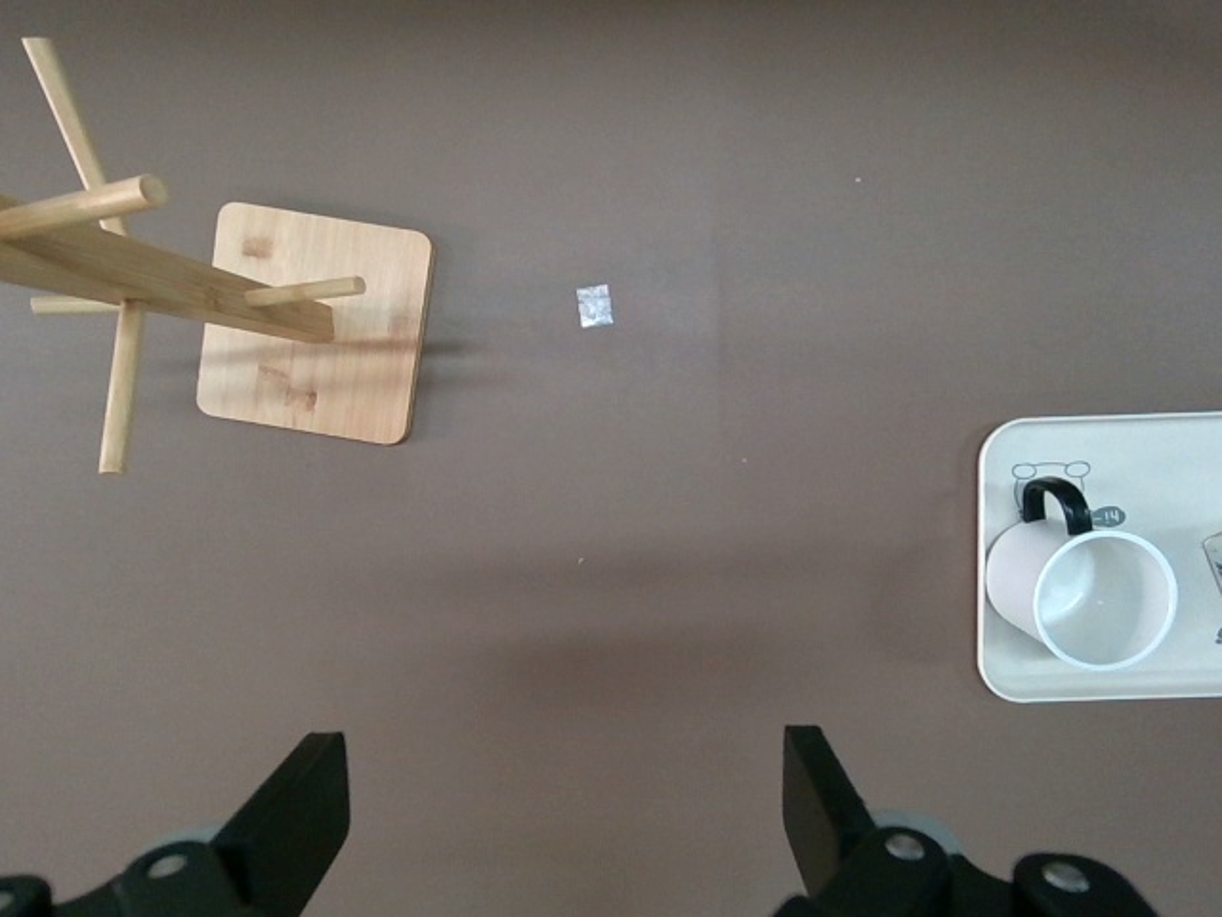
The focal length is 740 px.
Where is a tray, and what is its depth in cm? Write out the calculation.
Pixel: (1148, 469)
Endpoints: (1099, 417), (1099, 698)
Size in pixels = 698 - 417 = 281 px
Real size: about 21.8 cm
Distance from the camera = focal length * real size / size in pixels = 740 * 21.8 / 281 = 57.4 cm
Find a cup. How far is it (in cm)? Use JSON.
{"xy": [1093, 593], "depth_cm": 56.8}
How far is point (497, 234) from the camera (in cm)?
55.3
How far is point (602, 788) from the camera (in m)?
0.585
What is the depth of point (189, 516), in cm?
57.2
